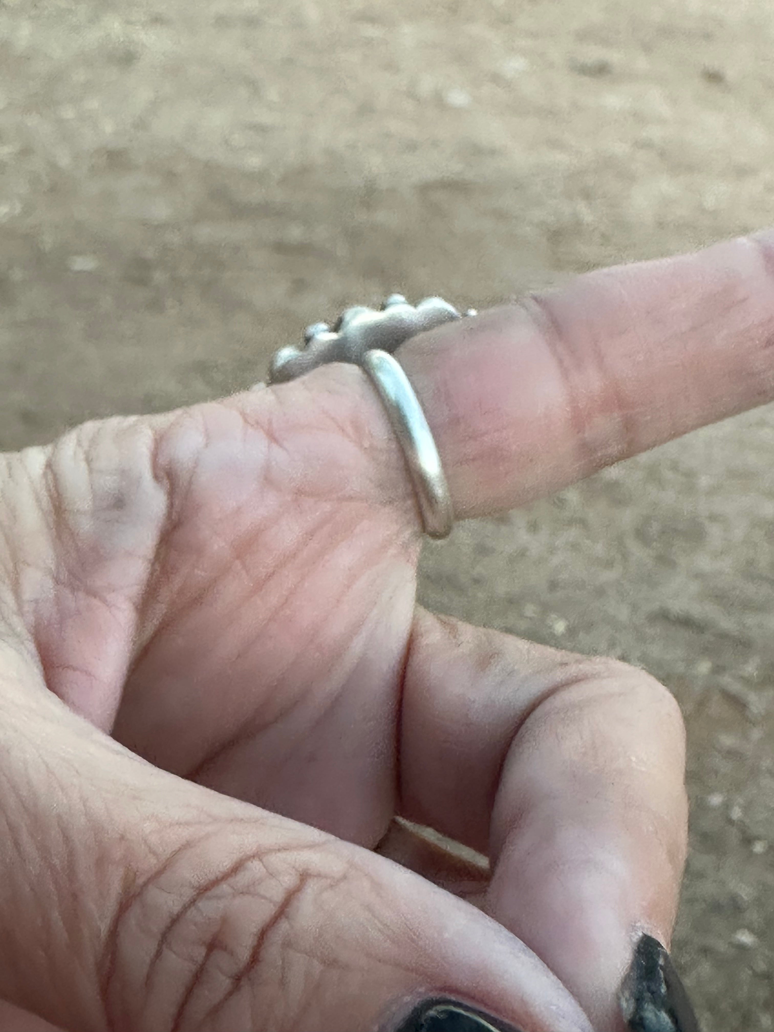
[request] Jaw opening for the silver ring seen at column 390, row 383 (centimetres)? No need to be exact. Write numbers in words.
[reply] two centimetres
[request] distance camera the silver ring seen at column 390, row 383
(Unit: centimetres) No need to be exact. Write numbers in words.
[reply] sixteen centimetres
